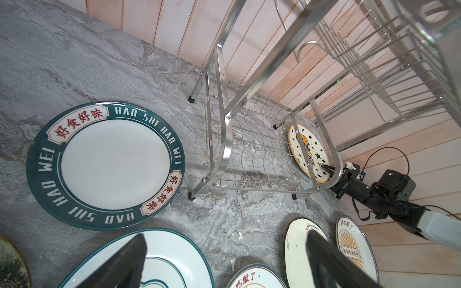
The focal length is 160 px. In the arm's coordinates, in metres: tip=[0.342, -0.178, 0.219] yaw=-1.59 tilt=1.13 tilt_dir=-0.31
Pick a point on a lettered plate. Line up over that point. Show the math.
Lettered plate: pixel (106, 165)
Where the gripper would land: (157, 252)
Error right in the image ≈ -0.099 m
Error up in the image ≈ 0.107 m
Image right, in the arm's axes = (cos(yaw), sin(yaw)) = (cos(-1.59), sin(-1.59)) = (-0.019, -1.000)
Image up, in the arm's axes = (-sin(yaw), cos(yaw)) = (1.000, -0.019)
Move = error right × image right + error up × image up = -0.099 × (-0.019, -1.000) + 0.107 × (1.000, -0.019) = (0.109, 0.097) m
Target = tip + move = (0.342, -0.178) + (0.109, 0.097) = (0.451, -0.081) m
Length of the move = √(0.109² + 0.097²) = 0.146 m
Lined up before moving (within 0.02 m)? 0.146 ≥ 0.02, so no
